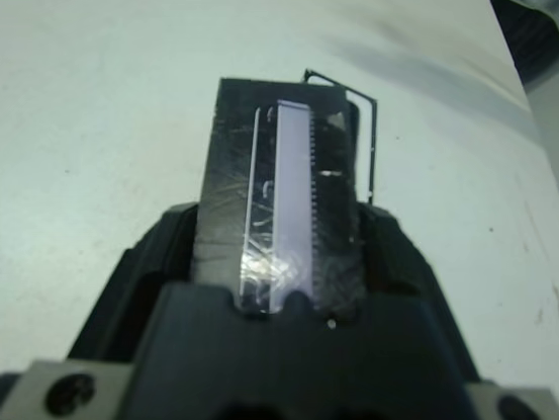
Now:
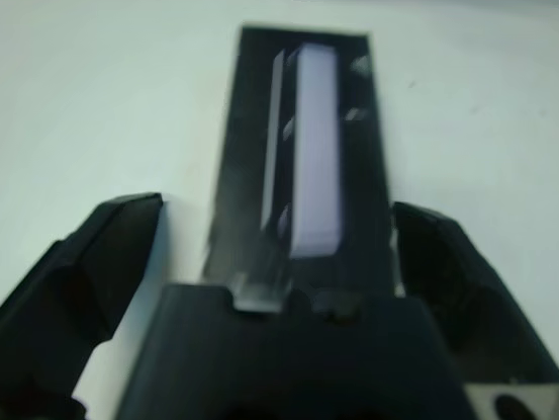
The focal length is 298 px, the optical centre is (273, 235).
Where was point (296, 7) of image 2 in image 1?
[326, 64]
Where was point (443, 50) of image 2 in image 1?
[413, 126]
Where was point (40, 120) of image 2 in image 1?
[132, 74]
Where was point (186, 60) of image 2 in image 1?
[246, 71]
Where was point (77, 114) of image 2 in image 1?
[161, 80]
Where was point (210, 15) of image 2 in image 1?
[267, 46]
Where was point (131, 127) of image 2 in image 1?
[201, 103]
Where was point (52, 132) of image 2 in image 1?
[140, 85]
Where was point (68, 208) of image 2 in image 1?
[148, 144]
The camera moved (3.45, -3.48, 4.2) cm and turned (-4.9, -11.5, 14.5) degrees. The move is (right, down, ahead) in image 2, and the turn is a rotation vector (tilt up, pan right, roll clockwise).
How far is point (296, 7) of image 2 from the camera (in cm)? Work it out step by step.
Same point in image 1: (326, 64)
Lens distortion: small
Corrected for the turn = (326, 64) rotated by (4.9, 11.5, -14.5) degrees = (341, 3)
Parallax in x = 341 - 296 = 45 px
Pixels from centre = 341 - 273 = 68 px
Depth = (focal length * move right - pixels from centre * move ahead) / parallax = (298 * 3.45 - 68 * 4.2) / 45 = (1028.1 - 285.6) / 45 = 742.5 / 45 = 16.5 cm
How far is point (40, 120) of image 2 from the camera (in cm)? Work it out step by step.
Same point in image 1: (132, 74)
Lens distortion: small
Corrected for the turn = (132, 74) rotated by (4.9, 11.5, -14.5) degrees = (158, 87)
Parallax in x = 158 - 40 = 118 px
Pixels from centre = 158 - 273 = -115 px
Depth = (focal length * move right - pixels from centre * move ahead) / parallax = (298 * 3.45 - (-115) * 4.2) / 118 = (1028.1 - (-483)) / 118 = 1511.1 / 118 = 12.8 cm
